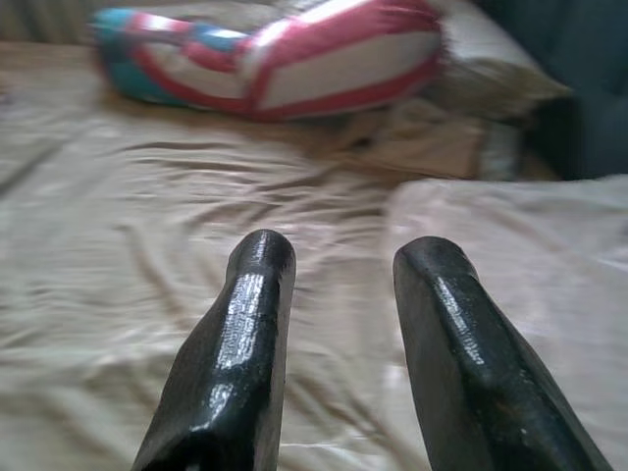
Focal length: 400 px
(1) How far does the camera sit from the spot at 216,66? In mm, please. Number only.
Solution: 870
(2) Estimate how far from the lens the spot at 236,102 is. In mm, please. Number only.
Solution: 893
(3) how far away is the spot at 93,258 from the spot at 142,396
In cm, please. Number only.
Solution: 25.9
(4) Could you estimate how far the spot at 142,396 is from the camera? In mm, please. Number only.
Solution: 419
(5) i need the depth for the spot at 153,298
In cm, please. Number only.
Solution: 52.6
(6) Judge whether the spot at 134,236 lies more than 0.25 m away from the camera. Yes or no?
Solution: Yes.
